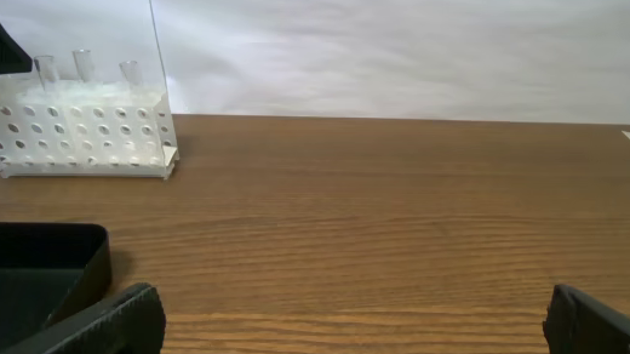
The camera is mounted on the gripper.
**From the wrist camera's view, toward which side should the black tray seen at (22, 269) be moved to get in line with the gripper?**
Right.

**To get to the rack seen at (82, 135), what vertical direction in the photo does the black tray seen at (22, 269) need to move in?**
Up.

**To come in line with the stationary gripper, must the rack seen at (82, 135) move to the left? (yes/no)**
No.

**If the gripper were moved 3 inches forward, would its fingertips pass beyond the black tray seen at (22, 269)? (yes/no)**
No.

